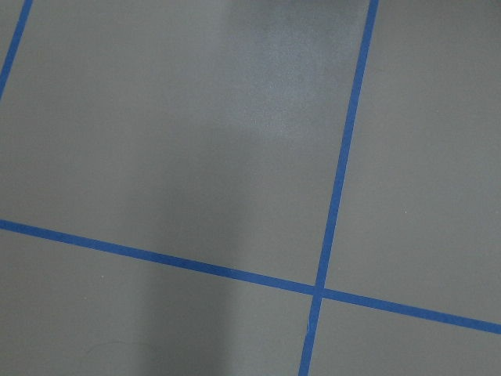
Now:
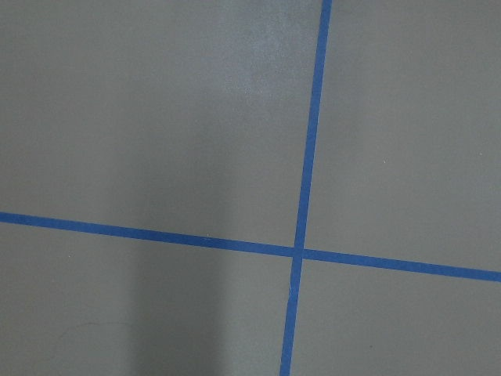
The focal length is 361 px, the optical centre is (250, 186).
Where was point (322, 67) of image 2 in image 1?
[353, 119]
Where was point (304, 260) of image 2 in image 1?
[323, 299]
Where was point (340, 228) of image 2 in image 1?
[360, 271]
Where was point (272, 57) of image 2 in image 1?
[307, 106]
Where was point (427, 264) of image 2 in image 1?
[440, 313]
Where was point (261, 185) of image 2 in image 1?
[288, 224]
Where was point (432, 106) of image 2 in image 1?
[453, 163]
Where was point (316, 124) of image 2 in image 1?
[344, 171]
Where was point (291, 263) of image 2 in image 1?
[311, 301]
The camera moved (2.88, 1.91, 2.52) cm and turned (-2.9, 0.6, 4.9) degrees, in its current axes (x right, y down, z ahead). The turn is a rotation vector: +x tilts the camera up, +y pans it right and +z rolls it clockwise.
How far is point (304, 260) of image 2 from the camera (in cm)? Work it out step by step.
Same point in image 1: (323, 299)
Lens distortion: small
With the camera's turn undone = (323, 299) rotated by (2.9, -0.6, -4.9) degrees = (327, 273)
Disparity in x = 327 - 304 = 23 px
Pixels from centre = 327 - 250 = 77 px
Depth = (focal length * move right - pixels from centre * move ahead) / disparity = (361 * 2.88 - 77 * 2.52) / 23 = (1039.68 - 194.04) / 23 = 845.64 / 23 = 36.8 cm
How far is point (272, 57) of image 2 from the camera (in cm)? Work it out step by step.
Same point in image 1: (307, 106)
Lens distortion: small
With the camera's turn undone = (307, 106) rotated by (2.9, -0.6, -4.9) degrees = (296, 82)
Disparity in y = 82 - 57 = 25 px
Pixels from centre = 82 - 186 = -104 px
Depth = (focal length * move down - pixels from centre * move ahead) / disparity = (361 * 1.91 - (-104) * 2.52) / 25 = (689.51 - (-262.08)) / 25 = 951.59 / 25 = 38.1 cm
